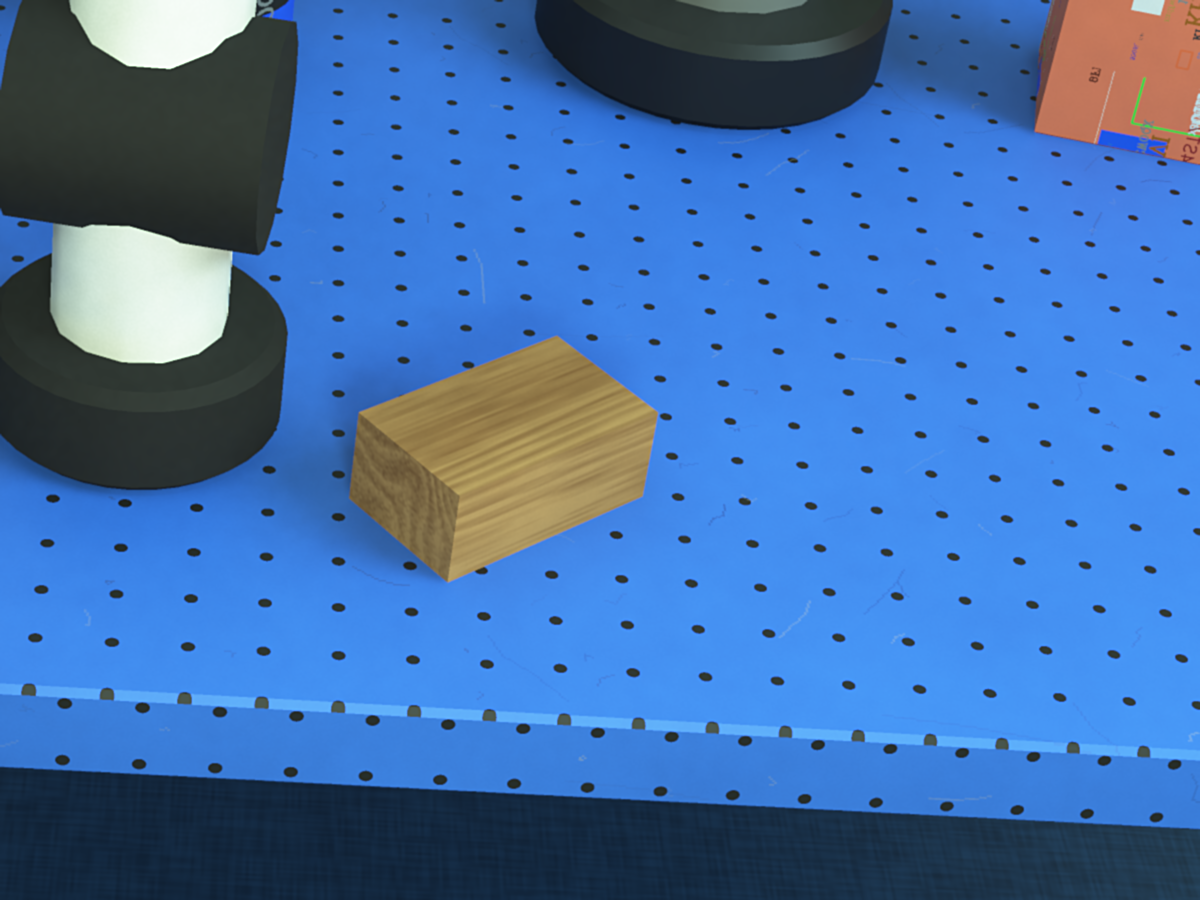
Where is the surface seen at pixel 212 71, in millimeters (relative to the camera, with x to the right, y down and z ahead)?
(-104, -102, 784)

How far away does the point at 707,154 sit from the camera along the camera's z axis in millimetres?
1042

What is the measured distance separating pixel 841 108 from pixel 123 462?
35.5 cm

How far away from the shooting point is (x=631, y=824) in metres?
1.667

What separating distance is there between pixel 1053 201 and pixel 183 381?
1.197 ft

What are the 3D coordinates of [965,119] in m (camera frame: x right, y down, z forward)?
(0.137, -0.124, 1.089)

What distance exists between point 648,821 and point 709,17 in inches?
28.41

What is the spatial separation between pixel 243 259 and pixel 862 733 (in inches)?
10.85

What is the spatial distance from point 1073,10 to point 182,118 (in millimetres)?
402

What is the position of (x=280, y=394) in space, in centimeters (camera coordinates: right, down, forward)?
(-9.5, -1.6, 86.4)

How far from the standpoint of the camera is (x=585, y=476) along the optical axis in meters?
0.847

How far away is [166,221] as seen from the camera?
0.797m

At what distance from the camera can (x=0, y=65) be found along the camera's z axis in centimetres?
102.3

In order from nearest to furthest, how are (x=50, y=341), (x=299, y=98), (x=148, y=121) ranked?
(x=148, y=121), (x=50, y=341), (x=299, y=98)

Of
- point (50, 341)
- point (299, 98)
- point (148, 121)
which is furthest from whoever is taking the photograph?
point (299, 98)

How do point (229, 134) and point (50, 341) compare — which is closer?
point (229, 134)

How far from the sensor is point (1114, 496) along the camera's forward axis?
908 mm

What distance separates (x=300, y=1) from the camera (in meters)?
1.091

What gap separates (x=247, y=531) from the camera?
83.4cm

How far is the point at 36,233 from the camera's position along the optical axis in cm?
94.2

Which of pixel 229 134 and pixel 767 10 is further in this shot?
pixel 767 10

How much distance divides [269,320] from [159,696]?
0.444 ft
